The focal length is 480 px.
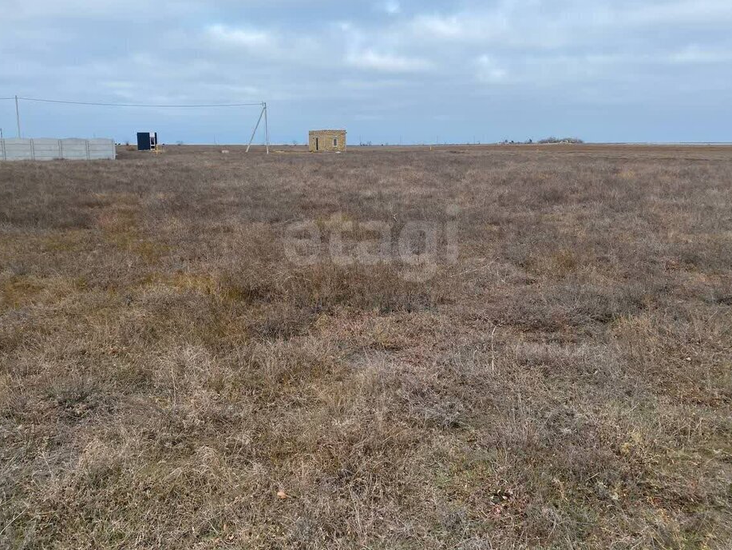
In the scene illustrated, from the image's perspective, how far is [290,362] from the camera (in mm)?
3634

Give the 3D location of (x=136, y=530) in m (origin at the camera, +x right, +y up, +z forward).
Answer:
(-1.02, -1.14, 2.15)

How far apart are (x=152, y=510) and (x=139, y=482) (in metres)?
0.21

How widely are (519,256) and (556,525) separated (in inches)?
204

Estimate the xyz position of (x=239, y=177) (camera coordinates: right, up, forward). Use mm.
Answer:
(-4630, 3597, 17631)

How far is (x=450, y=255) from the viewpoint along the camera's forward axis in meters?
7.11

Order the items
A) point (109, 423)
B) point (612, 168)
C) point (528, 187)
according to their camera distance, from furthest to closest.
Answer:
point (612, 168) → point (528, 187) → point (109, 423)

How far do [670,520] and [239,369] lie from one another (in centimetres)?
276

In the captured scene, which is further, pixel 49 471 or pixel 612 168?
pixel 612 168

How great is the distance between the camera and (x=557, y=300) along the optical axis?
507 centimetres

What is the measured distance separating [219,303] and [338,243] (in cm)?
298

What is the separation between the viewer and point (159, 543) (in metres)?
2.10

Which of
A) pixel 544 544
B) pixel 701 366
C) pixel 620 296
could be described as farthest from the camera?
pixel 620 296

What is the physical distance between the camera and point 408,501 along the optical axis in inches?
91.1

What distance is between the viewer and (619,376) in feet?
11.4

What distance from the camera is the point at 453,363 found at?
145 inches

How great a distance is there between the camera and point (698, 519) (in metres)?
2.19

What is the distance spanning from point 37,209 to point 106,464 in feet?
30.0

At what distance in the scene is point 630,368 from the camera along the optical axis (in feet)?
11.8

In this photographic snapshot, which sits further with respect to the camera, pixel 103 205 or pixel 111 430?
pixel 103 205

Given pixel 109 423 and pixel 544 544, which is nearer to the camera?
pixel 544 544

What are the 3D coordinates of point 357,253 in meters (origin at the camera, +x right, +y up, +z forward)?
(-0.12, 0.31, 6.90)

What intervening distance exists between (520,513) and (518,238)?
636 cm
